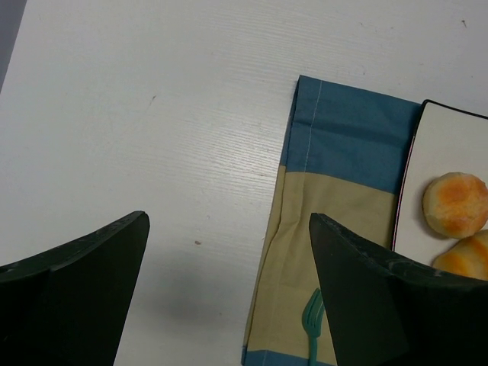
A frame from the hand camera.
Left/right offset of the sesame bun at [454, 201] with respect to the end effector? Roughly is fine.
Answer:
Right: 220 mm
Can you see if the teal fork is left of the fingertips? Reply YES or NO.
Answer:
NO
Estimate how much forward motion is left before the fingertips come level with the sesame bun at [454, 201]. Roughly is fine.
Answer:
94 mm
